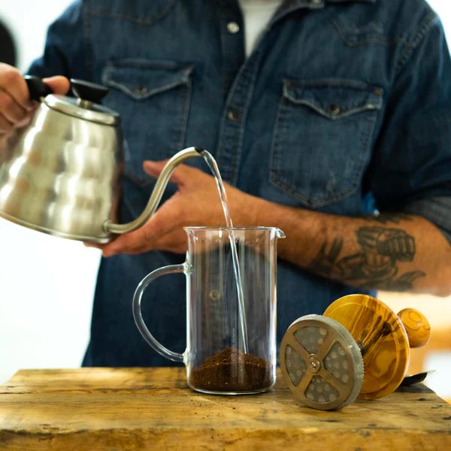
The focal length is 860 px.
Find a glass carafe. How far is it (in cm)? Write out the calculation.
Pixel: (222, 311)
Edges: (223, 394), (228, 228)
Size in pixels = √((228 - 223)² + (394 - 228)²) = 166 px
True size ≈ 15.9 cm
Distance = focal length × true size / size in pixels = 860 × 15.9 / 166 = 82.4 cm
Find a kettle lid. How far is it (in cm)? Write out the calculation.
Pixel: (84, 103)
Edges: (49, 94), (119, 115)
Size in pixels = √((119 - 49)² + (115 - 94)²) = 73 px
True size ≈ 8.2 cm
Distance = focal length × true size / size in pixels = 860 × 8.2 / 73 = 96.6 cm
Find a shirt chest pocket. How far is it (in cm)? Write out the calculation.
Pixel: (323, 138)
Edges: (301, 201), (344, 81)
Size in pixels = √((344 - 301)² + (201 - 81)²) = 127 px
True size ≈ 17.7 cm
Distance = focal length × true size / size in pixels = 860 × 17.7 / 127 = 119.9 cm
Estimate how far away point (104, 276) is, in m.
1.247
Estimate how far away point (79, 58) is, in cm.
127.6
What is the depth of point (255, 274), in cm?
82.5
